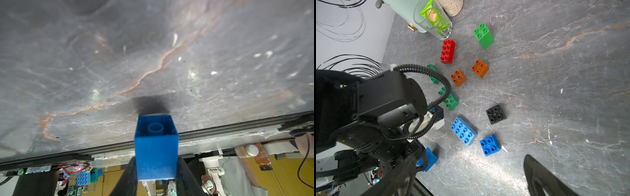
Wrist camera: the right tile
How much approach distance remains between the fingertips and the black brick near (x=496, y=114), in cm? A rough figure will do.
13 centimetres
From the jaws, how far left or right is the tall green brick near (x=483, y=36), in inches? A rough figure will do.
1 inch right
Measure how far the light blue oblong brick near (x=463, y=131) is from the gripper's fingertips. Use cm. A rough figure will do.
17 centimetres
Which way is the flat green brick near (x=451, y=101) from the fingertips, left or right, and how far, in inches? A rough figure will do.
2 inches left
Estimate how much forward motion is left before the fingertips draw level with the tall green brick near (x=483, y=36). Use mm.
226 millimetres
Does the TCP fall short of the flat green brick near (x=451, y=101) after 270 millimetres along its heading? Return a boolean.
false
